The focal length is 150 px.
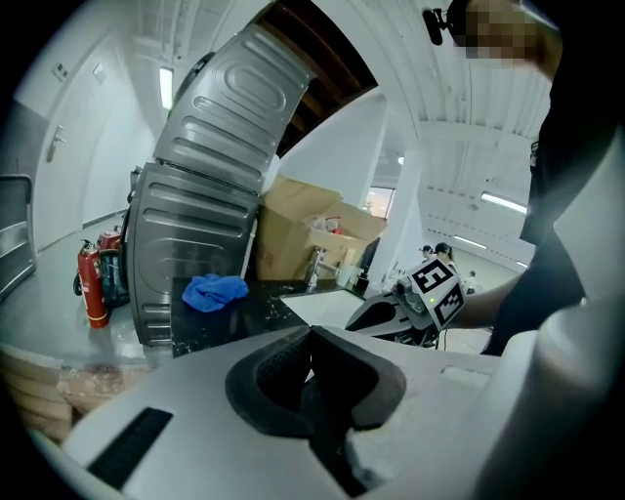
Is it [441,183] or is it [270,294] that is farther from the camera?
[441,183]

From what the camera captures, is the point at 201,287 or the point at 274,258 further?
the point at 274,258

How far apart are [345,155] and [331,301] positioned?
56.52 inches

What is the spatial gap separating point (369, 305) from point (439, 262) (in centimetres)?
14.1

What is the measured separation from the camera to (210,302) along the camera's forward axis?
0.265 meters

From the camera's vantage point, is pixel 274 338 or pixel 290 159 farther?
pixel 290 159

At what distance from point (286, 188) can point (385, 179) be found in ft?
13.607

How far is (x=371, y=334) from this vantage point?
0.645 ft

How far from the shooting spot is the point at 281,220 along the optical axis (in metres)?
0.653

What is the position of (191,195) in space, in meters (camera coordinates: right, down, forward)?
(-0.458, -0.209, 0.453)

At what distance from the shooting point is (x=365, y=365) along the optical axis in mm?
55

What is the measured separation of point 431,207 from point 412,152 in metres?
2.157

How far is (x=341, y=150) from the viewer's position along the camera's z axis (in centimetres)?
138.5

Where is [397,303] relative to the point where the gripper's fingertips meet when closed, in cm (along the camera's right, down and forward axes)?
(13.9, 3.7, 11.4)

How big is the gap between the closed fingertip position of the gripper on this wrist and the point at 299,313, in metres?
0.310

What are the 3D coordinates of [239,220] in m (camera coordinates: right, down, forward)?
(-0.329, -0.138, 0.626)

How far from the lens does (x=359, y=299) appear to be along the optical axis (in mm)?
667

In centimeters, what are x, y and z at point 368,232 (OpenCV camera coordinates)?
(40.0, -12.5, 100.1)

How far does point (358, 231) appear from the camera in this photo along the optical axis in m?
1.027

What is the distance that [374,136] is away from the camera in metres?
1.139

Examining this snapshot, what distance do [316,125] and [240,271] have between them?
1837mm

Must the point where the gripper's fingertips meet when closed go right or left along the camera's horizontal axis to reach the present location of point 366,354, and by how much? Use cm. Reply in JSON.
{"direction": "right", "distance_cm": 1.8}

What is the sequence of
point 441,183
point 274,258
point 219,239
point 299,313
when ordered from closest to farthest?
point 299,313 → point 219,239 → point 274,258 → point 441,183

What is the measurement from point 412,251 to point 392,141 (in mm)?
3123

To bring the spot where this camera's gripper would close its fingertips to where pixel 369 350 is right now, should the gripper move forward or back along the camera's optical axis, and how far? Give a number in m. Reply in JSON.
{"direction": "back", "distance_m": 0.048}

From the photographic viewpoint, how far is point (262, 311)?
0.336m

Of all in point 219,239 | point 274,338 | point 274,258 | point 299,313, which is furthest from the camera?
point 274,258
